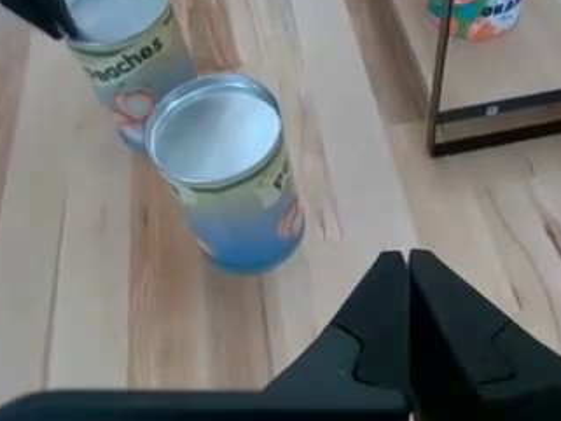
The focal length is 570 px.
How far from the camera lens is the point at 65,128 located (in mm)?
429

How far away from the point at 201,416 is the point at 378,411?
0.011 meters

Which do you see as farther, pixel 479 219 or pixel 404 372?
pixel 479 219

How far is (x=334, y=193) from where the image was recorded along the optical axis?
14.40 inches

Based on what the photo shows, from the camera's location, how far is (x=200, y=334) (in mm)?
330

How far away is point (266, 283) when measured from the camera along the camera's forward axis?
34.0 centimetres

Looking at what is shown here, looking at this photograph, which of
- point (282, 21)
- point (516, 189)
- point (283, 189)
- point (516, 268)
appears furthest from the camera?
point (282, 21)

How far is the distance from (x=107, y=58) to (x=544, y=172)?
0.277 m

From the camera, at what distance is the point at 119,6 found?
341 millimetres

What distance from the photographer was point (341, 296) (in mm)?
328

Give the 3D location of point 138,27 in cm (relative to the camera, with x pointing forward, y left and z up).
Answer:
(33.2, 8.0, 10.6)

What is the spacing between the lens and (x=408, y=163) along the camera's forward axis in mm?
370

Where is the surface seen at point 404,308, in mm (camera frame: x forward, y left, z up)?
(79, -17, -14)

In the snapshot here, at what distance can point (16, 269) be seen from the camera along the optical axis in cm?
37.1

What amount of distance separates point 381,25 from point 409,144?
123 millimetres

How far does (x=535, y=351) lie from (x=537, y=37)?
1.137 ft

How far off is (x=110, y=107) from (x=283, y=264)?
15.0 cm

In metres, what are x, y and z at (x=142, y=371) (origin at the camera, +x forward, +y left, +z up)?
(0.324, 0.074, -0.087)

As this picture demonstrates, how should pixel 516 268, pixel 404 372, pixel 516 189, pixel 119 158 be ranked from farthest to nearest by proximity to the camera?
pixel 119 158 > pixel 516 189 > pixel 516 268 > pixel 404 372

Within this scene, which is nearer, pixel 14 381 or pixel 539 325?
pixel 539 325

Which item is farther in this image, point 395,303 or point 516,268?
point 516,268

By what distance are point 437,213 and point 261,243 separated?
11.3cm

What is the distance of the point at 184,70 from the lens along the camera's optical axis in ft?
1.220
